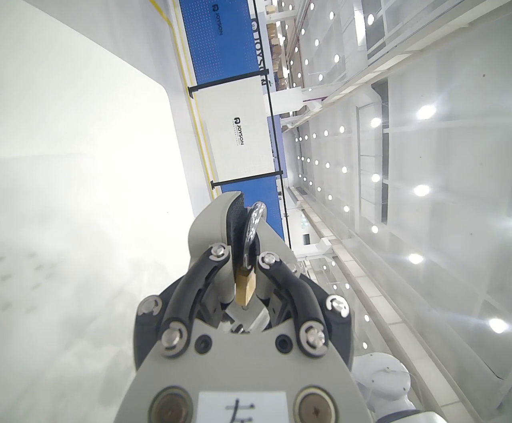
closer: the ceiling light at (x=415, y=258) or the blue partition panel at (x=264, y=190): the blue partition panel
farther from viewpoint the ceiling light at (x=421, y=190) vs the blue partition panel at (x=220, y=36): the ceiling light
